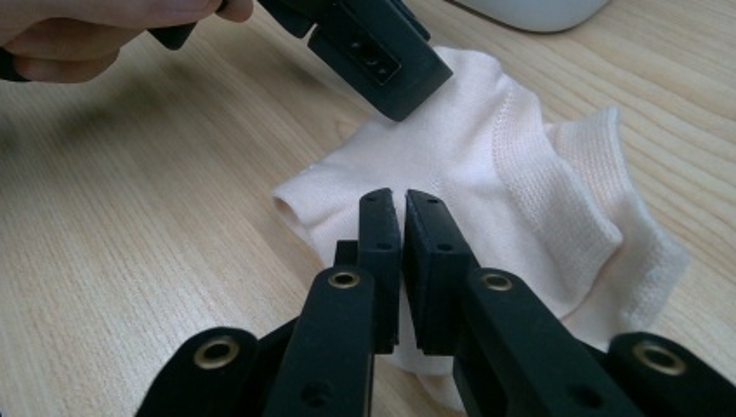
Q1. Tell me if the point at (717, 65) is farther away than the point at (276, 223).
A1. yep

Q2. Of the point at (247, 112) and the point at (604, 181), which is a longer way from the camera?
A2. the point at (247, 112)

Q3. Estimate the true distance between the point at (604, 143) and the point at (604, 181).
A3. 1.5 cm

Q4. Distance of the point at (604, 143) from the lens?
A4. 11.1 cm

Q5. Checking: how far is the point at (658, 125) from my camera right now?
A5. 14.6 cm

